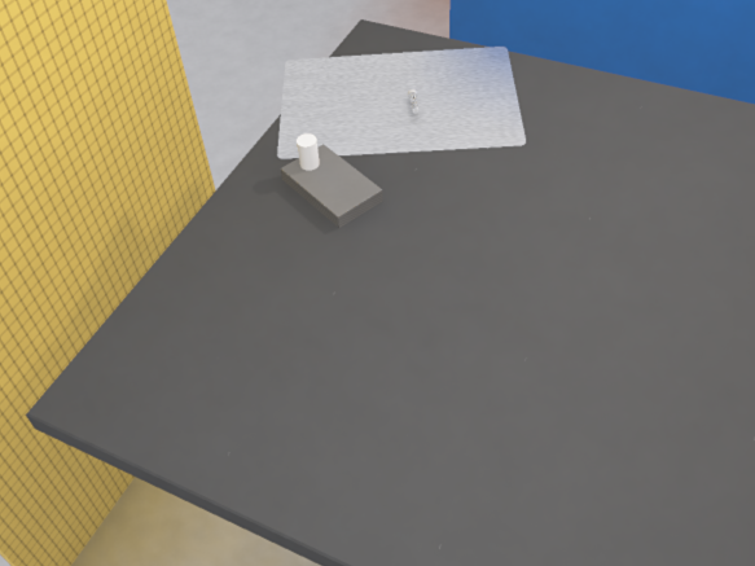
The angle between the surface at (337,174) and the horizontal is 0 degrees.
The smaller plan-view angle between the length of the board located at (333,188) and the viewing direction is 37 degrees.
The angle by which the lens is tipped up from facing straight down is 41 degrees.
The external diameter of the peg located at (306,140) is 22mm.
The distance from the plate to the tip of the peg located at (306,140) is 35mm.
